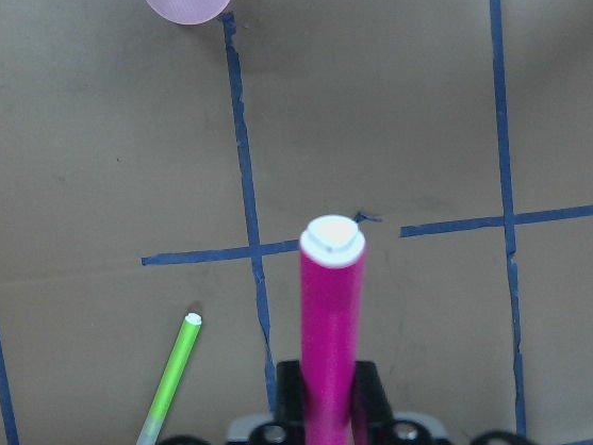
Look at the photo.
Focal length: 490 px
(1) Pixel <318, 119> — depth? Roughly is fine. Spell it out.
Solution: Forty-four centimetres
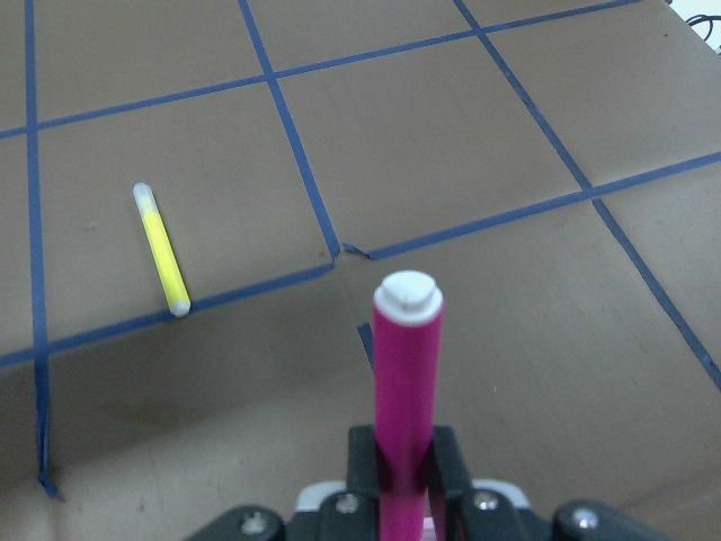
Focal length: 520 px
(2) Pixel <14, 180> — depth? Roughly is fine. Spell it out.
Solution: Forty-seven centimetres
